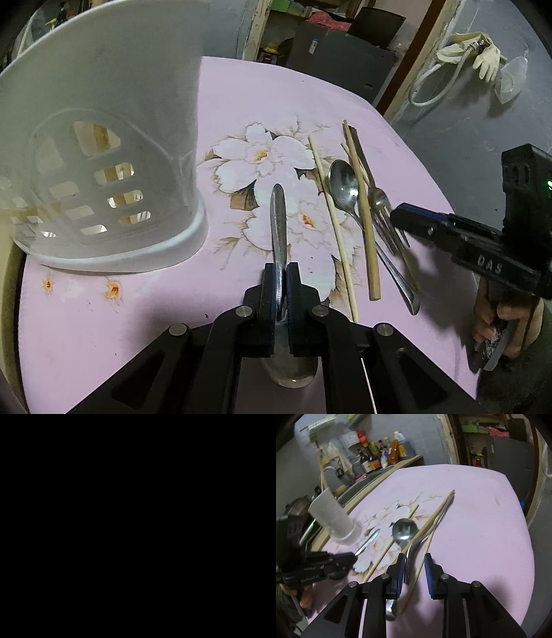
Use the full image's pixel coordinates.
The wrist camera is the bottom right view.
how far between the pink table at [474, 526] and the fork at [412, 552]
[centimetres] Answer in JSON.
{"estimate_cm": 10}

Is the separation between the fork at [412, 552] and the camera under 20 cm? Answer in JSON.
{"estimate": true}

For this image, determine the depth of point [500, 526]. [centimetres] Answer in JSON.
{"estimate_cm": 12}

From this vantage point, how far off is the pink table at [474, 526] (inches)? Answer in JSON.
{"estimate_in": 5}

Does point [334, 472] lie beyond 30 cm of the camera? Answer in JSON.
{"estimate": true}

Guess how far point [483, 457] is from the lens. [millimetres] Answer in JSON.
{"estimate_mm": 1014}

